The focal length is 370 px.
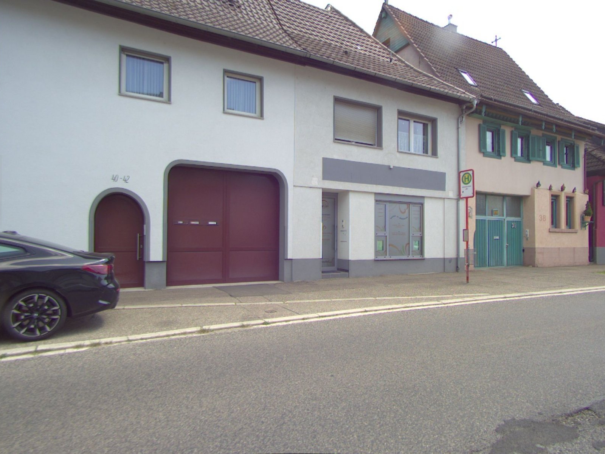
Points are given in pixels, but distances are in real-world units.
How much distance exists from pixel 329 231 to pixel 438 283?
376 centimetres

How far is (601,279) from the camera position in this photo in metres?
11.1

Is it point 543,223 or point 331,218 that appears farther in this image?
point 543,223

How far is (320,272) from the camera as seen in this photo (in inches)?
435

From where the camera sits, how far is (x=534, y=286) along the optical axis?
9737 millimetres

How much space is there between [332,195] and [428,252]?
405cm

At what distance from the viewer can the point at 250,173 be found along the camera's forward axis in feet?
33.9

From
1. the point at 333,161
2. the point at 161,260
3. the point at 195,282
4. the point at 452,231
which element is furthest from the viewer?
the point at 452,231

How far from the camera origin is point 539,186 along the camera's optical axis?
16.3 m

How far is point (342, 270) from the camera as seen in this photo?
1141cm

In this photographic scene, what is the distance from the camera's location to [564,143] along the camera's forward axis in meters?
17.6

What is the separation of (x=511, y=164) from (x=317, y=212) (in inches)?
379

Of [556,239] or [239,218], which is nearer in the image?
[239,218]

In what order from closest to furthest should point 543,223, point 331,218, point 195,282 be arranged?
point 195,282, point 331,218, point 543,223

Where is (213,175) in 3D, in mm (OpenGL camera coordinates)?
(-2354, 1314, -9862)

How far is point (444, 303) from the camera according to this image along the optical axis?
7.55 m

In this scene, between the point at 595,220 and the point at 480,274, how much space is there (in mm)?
10902

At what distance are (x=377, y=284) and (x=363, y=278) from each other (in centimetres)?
117

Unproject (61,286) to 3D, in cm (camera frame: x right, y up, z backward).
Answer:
(-322, -76, -496)

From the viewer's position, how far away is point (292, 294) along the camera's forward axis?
8233mm

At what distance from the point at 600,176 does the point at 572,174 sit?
1.49 m

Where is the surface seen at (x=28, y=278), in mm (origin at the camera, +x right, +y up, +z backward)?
(-3441, -620, -4668)

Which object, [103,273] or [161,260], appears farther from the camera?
[161,260]
